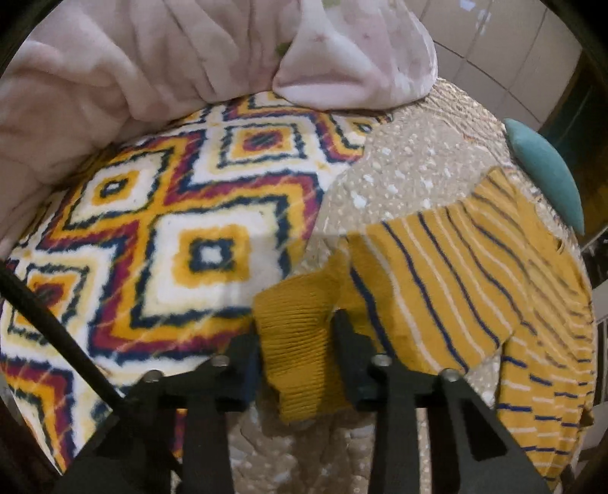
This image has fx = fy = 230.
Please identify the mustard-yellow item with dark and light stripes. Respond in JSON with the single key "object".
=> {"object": "long-sleeved sweater"}
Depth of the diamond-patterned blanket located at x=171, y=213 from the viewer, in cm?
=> About 15.0 cm from the camera.
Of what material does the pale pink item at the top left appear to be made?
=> Soft, plush fabric
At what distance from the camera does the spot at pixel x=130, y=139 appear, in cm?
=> Around 18.4 cm.
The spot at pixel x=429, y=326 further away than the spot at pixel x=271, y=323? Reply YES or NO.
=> YES
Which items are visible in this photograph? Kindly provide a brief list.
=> Striped top, patterned blanket, pink fabric, teal rounded object, speckled cover, tiled surface, black gripper
